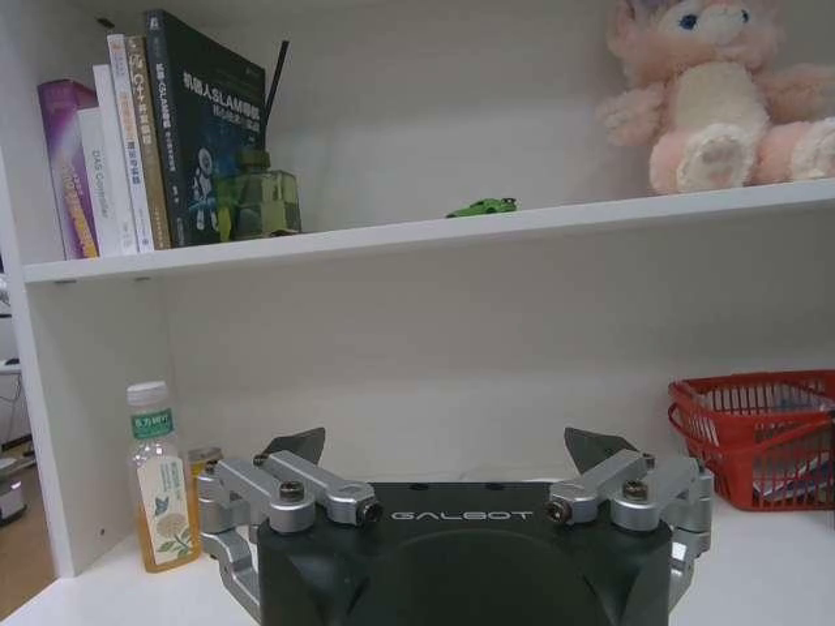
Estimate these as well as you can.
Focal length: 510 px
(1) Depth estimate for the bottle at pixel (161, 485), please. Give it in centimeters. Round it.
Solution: Looks like 55 cm.
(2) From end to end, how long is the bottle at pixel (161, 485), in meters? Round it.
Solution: I'd put the bottle at pixel (161, 485) at 0.20 m.
